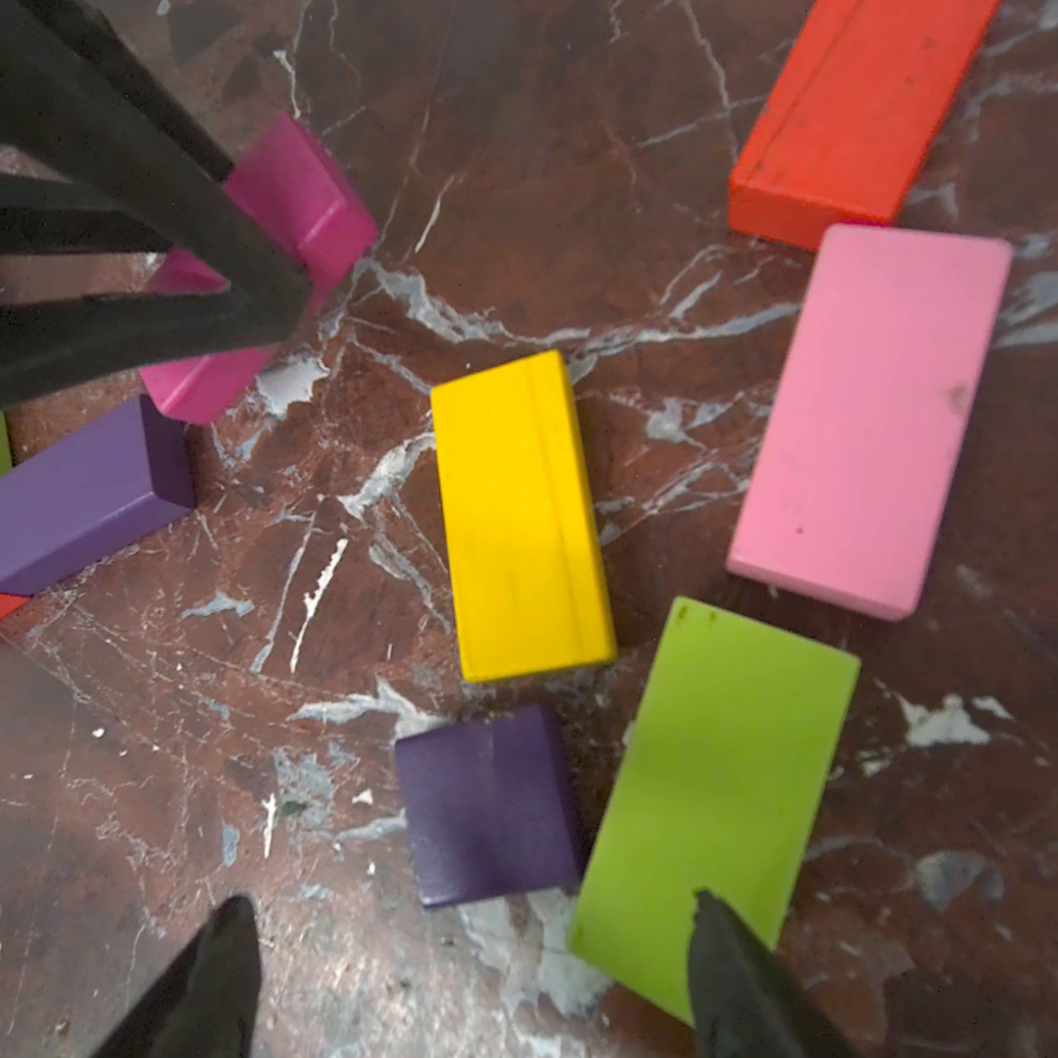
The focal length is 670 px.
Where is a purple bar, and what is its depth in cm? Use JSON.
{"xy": [103, 487], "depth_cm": 17.2}
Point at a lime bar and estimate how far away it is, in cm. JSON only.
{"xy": [744, 698], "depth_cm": 11.2}
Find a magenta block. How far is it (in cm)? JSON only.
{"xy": [288, 185], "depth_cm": 13.8}
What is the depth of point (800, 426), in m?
0.116
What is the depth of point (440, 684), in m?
0.147
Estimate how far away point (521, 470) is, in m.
0.134
